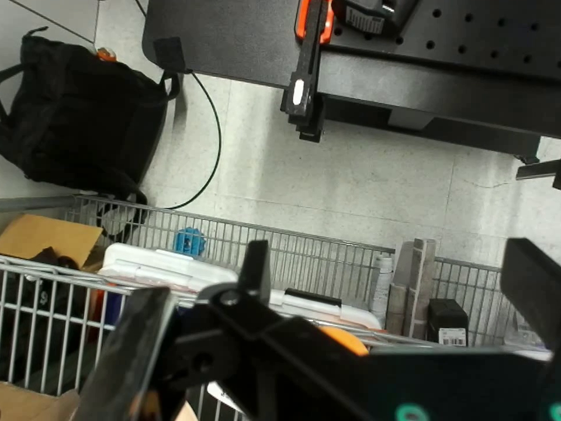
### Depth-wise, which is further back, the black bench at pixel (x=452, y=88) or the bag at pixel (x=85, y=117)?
The bag.

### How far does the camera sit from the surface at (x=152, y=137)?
46.2 inches.

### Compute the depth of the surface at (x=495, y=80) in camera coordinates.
13.2 inches.

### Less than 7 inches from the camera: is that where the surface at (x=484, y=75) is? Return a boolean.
False

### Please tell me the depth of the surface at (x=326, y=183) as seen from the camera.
44.9 inches.

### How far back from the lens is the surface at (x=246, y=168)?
46.9 inches.

